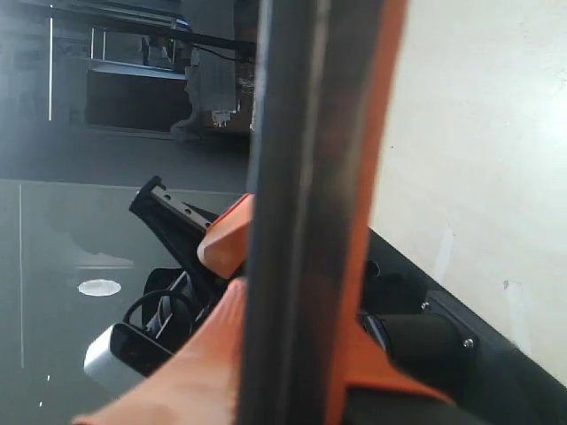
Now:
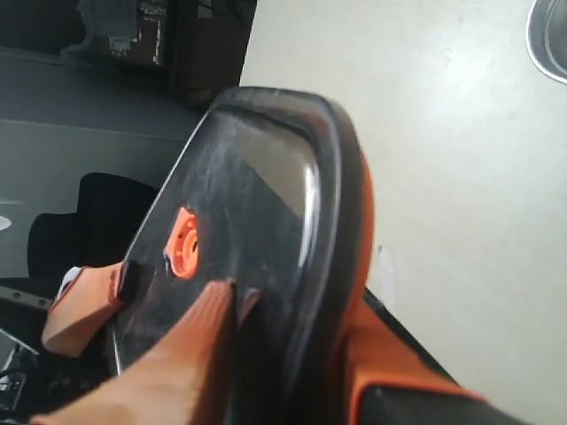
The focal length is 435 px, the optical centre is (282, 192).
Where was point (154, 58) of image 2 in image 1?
[251, 126]
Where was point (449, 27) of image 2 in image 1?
[560, 49]
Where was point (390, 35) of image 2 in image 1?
[494, 66]
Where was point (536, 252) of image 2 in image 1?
out of view
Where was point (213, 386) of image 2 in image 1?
on the gripper
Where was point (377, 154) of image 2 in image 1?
[492, 184]
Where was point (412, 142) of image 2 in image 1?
[531, 167]
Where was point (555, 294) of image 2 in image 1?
out of view
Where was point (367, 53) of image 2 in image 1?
[470, 87]
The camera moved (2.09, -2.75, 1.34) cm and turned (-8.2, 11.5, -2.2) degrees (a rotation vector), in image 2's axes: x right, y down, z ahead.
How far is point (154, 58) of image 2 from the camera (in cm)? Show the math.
Same point in image 1: (251, 126)
Lens distortion: small
With the camera's turn undone = (251, 126) rotated by (8.2, -11.5, 2.2) degrees = (162, 54)
Shift in x = 162 − 154 = 8 px, too small to triangulate
Depth ≈ 175.2 cm
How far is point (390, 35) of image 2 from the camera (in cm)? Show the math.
Same point in image 1: (494, 66)
Lens distortion: small
With the camera's turn undone = (494, 66) rotated by (8.2, -11.5, 2.2) degrees = (407, 14)
Shift in y = 14 − 35 = -21 px
Pixels from centre = 14 − 192 = -178 px
Depth = (focal length × move down − pixels from centre × move ahead) / shift = (435 × (-2.75) − (-178) × 1.34) / (-21) = (-1196.25 − (-238.52)) / (-21) = -957.73 / (-21) = 45.6 cm
